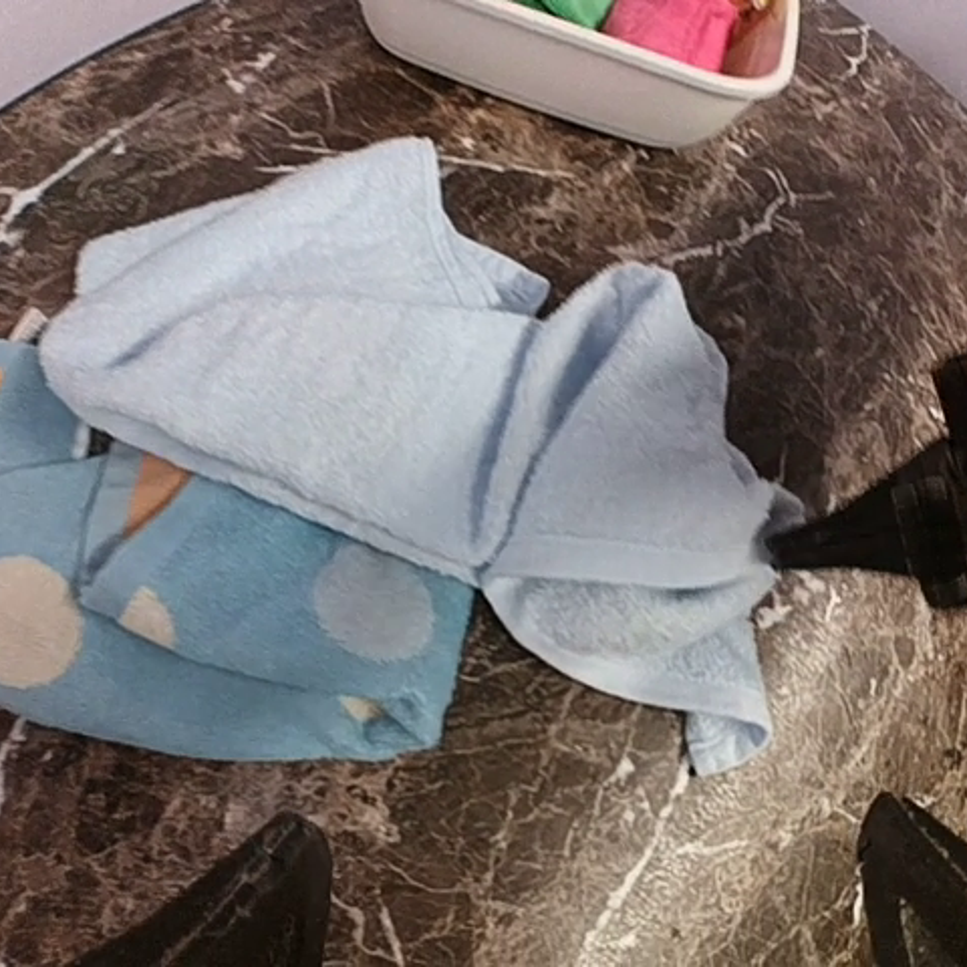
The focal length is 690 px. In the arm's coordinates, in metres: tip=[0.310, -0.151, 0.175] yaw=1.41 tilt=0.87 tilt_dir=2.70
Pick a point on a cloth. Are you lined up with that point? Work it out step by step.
Cloth: at (301, 341)
Where the gripper would land, going straight down: (458, 799)
Offset right in the picture ≈ -0.069 m
Offset up in the picture ≈ 0.142 m
Picture right, in the arm's axes = (cos(yaw), sin(yaw)) = (cos(1.41), sin(1.41)) = (0.160, 0.987)
Picture up, in the arm's axes = (-sin(yaw), cos(yaw)) = (-0.987, 0.160)
Move = offset right · picture right + offset up · picture up = -0.069 · (0.160, 0.987) + 0.142 · (-0.987, 0.160) = (-0.151, -0.045) m
Target = tip + move = (0.310, -0.151) + (-0.151, -0.045) = (0.159, -0.196) m
Length of the move = √((-0.151)² + (-0.045)²) = 0.158 m
Lined up (within 0.02 m)? 0.158 ≥ 0.02, so no
